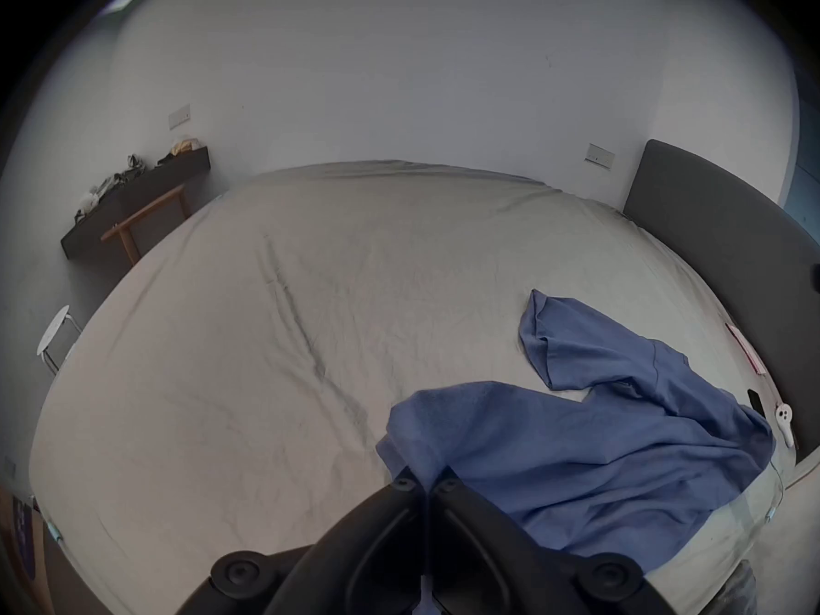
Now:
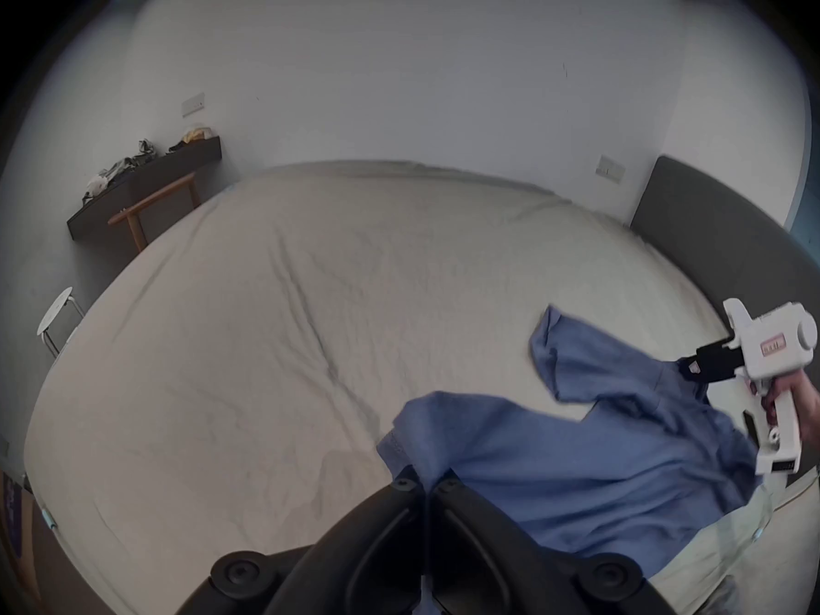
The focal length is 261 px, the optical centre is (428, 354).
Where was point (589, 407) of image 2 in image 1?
[584, 393]
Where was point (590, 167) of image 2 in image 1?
[579, 156]
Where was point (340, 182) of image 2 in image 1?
[328, 184]
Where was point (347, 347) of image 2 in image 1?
[334, 345]
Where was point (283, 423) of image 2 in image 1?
[272, 423]
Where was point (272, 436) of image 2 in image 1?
[262, 436]
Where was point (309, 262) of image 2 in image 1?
[296, 264]
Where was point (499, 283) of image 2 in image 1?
[488, 273]
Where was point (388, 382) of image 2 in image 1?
[375, 377]
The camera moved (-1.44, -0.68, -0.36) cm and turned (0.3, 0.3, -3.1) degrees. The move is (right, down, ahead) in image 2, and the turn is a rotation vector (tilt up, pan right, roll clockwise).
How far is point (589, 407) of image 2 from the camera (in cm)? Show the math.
In image 1: (584, 393)
Lens distortion: too large to triangulate
Estimated depth ~ 26.6 cm
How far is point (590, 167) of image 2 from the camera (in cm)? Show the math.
In image 1: (579, 156)
Lens distortion: too large to triangulate
Estimated depth ~ 91.8 cm
